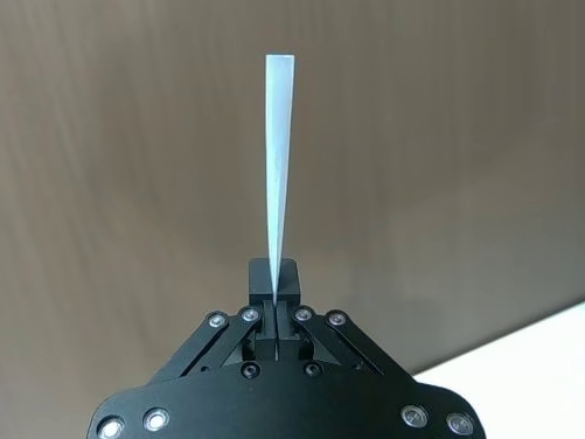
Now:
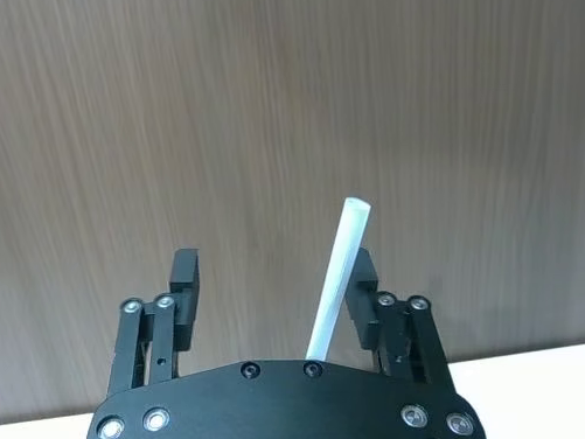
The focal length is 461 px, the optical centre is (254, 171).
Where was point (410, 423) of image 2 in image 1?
on the gripper
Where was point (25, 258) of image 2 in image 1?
out of view
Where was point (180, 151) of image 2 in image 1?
[12, 293]
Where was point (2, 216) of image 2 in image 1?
out of view
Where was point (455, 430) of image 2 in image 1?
on the gripper
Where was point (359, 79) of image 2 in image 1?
[167, 213]
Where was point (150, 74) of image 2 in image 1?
out of view
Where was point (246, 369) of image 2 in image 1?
on the gripper
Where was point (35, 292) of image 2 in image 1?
out of view
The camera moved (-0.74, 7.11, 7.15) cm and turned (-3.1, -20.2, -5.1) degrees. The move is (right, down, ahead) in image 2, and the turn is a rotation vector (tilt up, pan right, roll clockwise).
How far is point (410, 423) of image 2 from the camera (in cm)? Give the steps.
Match in image 1: it moves with the camera, so can't triangulate
Depth by eye ≈ 11.9 cm
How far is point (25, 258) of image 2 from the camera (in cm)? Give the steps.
Match in image 1: out of view, so can't triangulate
Depth by eye ≈ 31.6 cm
